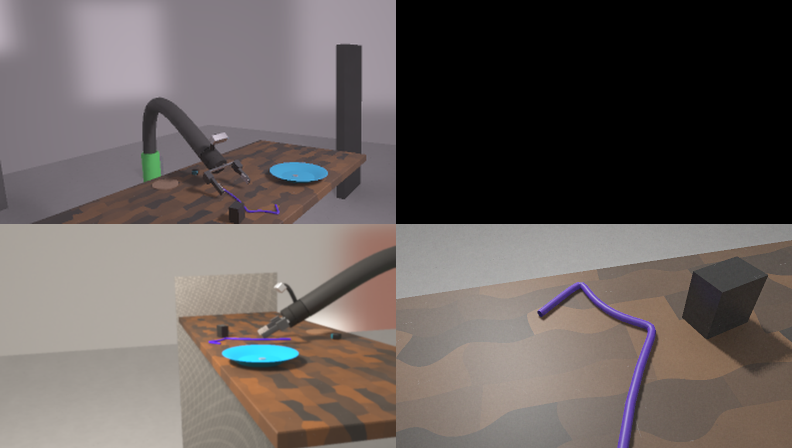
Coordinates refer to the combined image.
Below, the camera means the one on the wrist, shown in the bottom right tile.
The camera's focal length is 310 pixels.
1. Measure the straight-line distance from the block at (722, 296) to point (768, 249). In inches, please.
Around 6.2 in
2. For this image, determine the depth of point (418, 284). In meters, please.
Around 1.838 m
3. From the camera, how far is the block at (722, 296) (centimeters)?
Around 20.0 cm
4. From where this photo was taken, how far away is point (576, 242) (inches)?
Around 85.1 in
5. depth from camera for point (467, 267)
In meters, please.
Around 1.961 m
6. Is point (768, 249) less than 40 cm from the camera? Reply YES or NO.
YES
